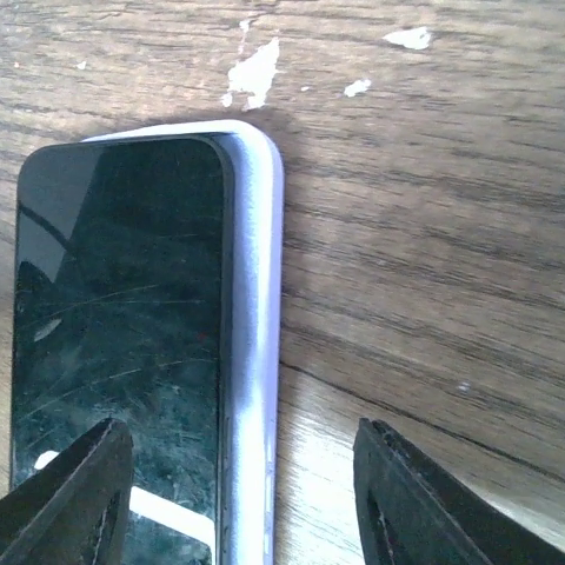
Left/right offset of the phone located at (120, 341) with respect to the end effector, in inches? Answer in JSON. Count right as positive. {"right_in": -1.4}
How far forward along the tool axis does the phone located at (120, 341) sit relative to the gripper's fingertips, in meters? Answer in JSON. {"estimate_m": 0.040}
